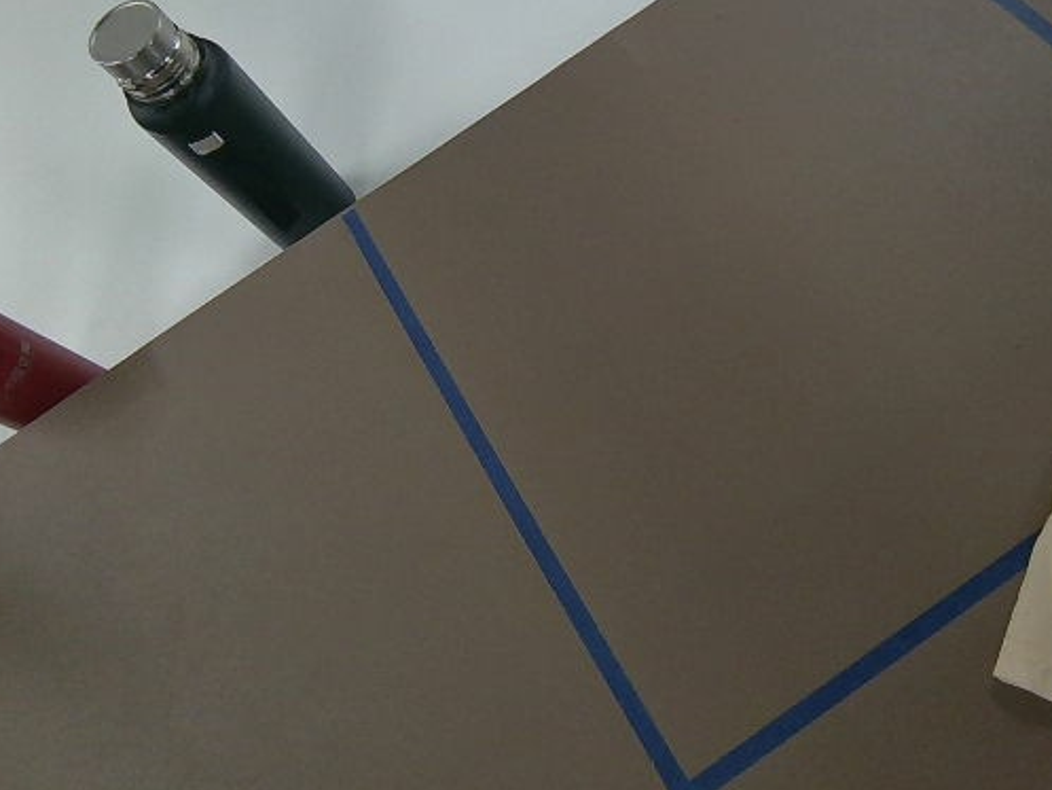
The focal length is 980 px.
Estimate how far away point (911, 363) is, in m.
0.507
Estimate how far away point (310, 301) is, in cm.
61.4
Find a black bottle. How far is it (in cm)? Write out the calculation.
Position in the image: (189, 92)
Edges: (180, 157), (253, 84)
Apparent span = √((253 - 180)² + (157 - 84)²) = 103 px
Actual span ≈ 6.6 cm
Depth = focal length × actual span / apparent span = 980 × 6.6 / 103 = 62.8 cm
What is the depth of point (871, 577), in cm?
46.8
